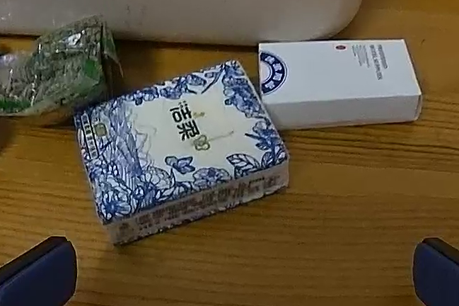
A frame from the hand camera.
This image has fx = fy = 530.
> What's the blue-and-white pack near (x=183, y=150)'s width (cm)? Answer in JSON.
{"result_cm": 6.3}
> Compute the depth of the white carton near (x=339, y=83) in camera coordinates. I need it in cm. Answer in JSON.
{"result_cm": 19.3}
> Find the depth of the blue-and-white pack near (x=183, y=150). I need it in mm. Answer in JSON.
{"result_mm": 168}
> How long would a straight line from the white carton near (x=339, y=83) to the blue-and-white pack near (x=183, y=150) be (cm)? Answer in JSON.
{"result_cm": 6.4}
